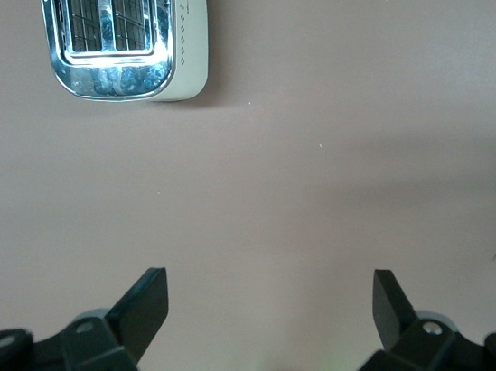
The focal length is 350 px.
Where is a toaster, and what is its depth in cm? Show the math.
Pixel: (123, 0)
Endpoints: (44, 19), (206, 19)
Size in pixels = 206 - 44 = 162 px
Physical size ≈ 20.2 cm
Distance from the camera = focal length × physical size / size in pixels = 350 × 20.2 / 162 = 43.6 cm
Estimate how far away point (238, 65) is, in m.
0.58
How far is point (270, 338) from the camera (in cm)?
65.7
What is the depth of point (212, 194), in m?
0.62
